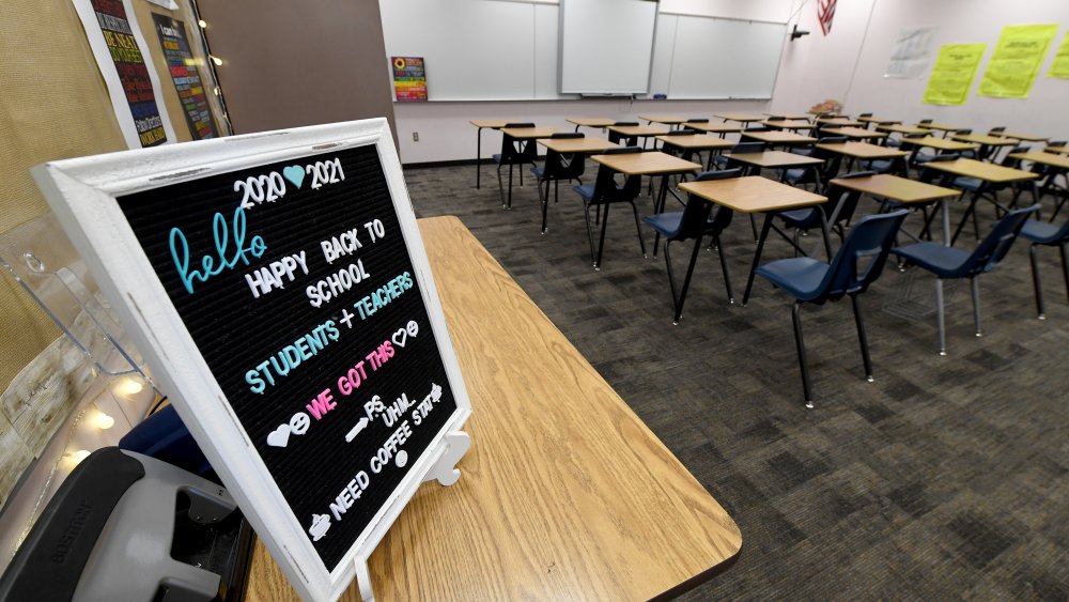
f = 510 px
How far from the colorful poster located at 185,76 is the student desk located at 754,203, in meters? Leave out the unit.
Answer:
1.865
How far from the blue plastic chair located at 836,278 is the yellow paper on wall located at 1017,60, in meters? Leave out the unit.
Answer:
4.558
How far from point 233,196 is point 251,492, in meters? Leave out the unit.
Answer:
0.335
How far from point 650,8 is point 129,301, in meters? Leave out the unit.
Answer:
5.694
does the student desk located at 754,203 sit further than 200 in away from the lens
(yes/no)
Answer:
no
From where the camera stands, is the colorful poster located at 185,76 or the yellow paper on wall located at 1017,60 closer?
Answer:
colorful poster
